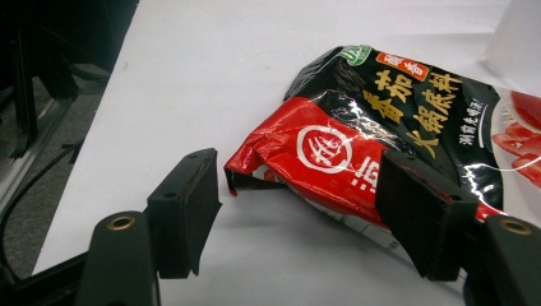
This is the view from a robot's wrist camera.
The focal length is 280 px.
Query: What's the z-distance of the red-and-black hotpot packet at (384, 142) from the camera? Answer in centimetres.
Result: Roughly 13 centimeters.
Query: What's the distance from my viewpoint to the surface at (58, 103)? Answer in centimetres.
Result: Roughly 110 centimeters.
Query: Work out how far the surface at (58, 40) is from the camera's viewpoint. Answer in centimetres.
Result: Roughly 105 centimeters.
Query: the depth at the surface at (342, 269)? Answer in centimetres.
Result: Roughly 11 centimeters.
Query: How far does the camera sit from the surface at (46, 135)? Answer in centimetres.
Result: Roughly 98 centimeters.
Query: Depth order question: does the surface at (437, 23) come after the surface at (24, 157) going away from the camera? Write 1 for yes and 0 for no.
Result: 0
